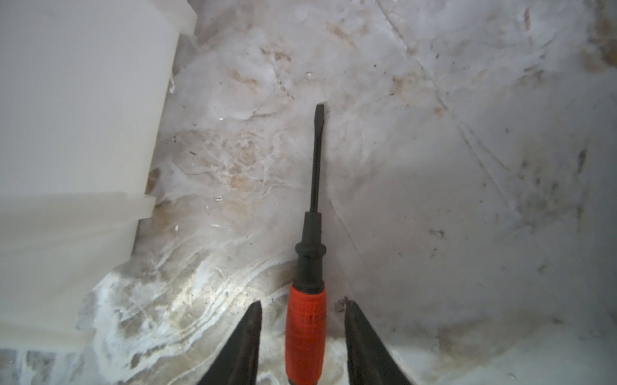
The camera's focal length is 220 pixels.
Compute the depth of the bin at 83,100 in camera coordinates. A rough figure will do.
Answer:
3 in
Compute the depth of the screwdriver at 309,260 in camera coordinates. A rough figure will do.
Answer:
4 in
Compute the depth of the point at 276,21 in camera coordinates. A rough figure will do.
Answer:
4 in
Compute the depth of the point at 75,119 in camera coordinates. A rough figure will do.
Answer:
3 in
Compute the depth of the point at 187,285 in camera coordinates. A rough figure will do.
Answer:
5 in
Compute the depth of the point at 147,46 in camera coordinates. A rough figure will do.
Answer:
4 in
